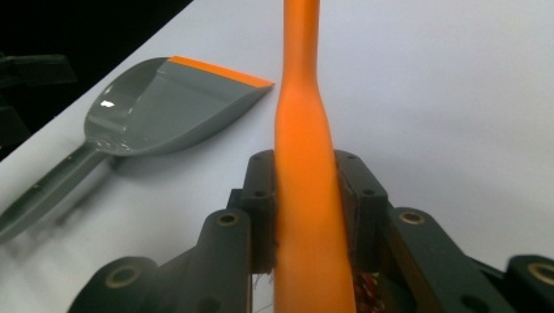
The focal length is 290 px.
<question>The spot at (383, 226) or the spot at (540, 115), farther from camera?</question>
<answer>the spot at (540, 115)</answer>
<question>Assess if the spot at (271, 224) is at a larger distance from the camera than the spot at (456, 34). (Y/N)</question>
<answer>N</answer>
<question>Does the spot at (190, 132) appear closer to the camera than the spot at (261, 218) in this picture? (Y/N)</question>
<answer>N</answer>
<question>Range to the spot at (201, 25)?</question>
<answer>412 millimetres</answer>
